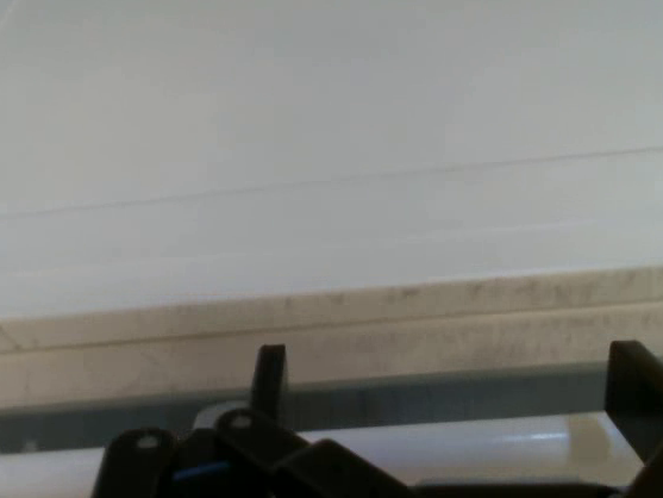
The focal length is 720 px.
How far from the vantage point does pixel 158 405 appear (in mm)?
274

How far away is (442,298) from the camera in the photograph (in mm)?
245

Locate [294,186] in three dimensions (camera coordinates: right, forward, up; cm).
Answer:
(-1.5, 28.4, 2.5)

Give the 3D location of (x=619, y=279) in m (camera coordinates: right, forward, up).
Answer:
(0.094, 0.241, -0.010)

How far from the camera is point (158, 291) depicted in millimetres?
248

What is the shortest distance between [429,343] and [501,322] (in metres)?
0.026

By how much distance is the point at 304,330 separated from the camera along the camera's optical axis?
252 millimetres

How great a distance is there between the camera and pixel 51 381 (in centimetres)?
26.4

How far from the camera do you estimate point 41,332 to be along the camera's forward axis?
249mm

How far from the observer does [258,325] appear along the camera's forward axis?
0.250 metres

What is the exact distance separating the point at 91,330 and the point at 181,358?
0.033 metres

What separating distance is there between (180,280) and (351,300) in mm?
61

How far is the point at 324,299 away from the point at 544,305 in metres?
0.075

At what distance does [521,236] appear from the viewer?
25.2 cm
